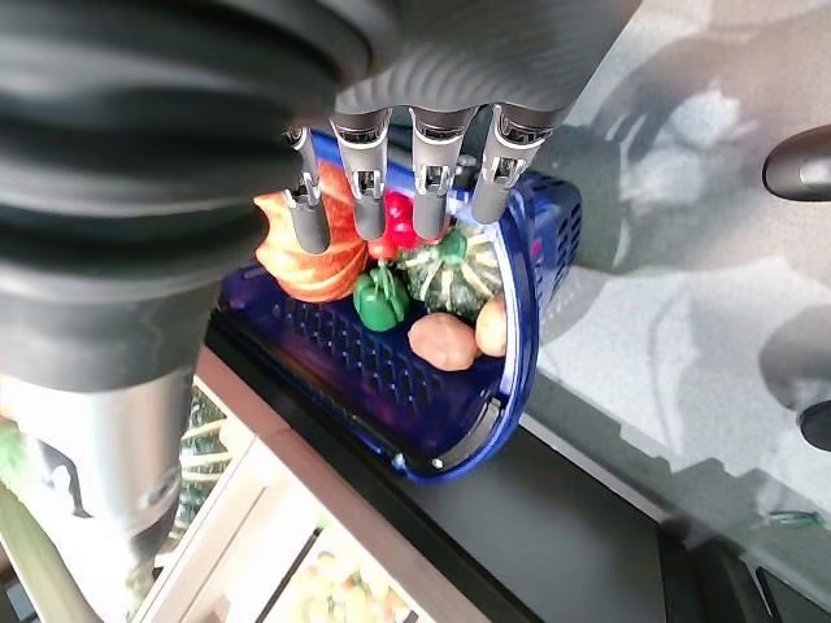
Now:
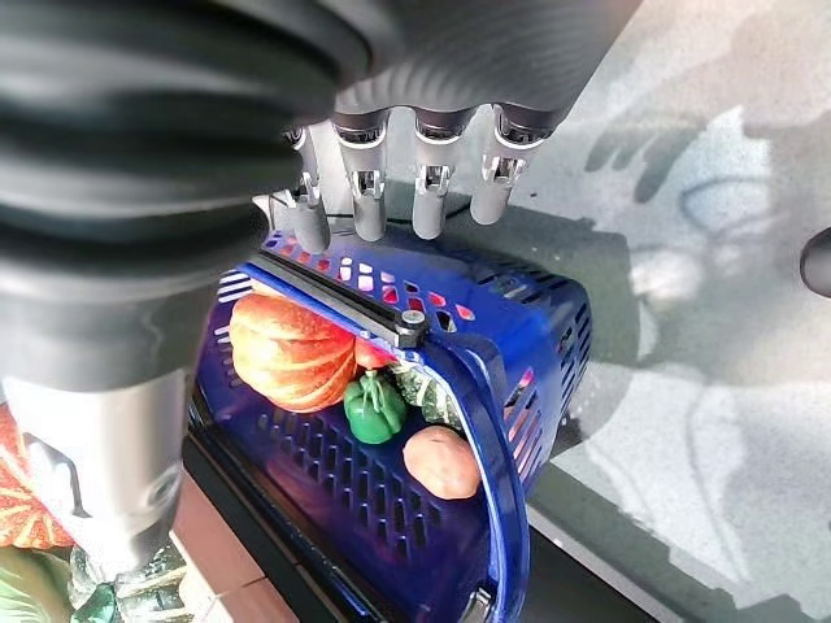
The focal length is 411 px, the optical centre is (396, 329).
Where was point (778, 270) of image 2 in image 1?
[743, 176]
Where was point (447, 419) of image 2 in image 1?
[449, 306]
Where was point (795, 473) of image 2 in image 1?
[733, 355]
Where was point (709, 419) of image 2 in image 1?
[667, 312]
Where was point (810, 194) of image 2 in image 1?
[780, 106]
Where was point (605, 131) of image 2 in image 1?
hidden
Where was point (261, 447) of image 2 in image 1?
[277, 331]
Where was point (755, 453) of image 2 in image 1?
[702, 340]
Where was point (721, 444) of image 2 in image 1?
[675, 333]
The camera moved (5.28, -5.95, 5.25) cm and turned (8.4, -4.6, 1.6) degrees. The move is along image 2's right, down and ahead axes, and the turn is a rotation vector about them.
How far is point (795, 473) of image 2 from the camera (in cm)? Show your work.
Same point in image 1: (733, 355)
Lens distortion: small
Corrected for the turn = (733, 355) rotated by (-8.4, 4.6, -1.6) degrees = (801, 410)
Disparity in y = 410 − 473 = -63 px
Pixels from centre = 410 − 329 = 81 px
Depth = (focal length × move down − pixels from centre × move ahead) / disparity = (411 × (-5.95) − 81 × 5.25) / (-63) = (-2445.45 − 425.25) / (-63) = -2870.7 / (-63) = 45.6 cm
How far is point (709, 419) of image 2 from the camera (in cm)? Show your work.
Same point in image 1: (667, 312)
Lens distortion: small
Corrected for the turn = (667, 312) rotated by (-8.4, 4.6, -1.6) degrees = (718, 365)
Disparity in y = 365 − 419 = -54 px
Pixels from centre = 365 − 329 = 36 px
Depth = (focal length × move down − pixels from centre × move ahead) / disparity = (411 × (-5.95) − 36 × 5.25) / (-54) = (-2445.45 − 189) / (-54) = -2634.45 / (-54) = 48.8 cm
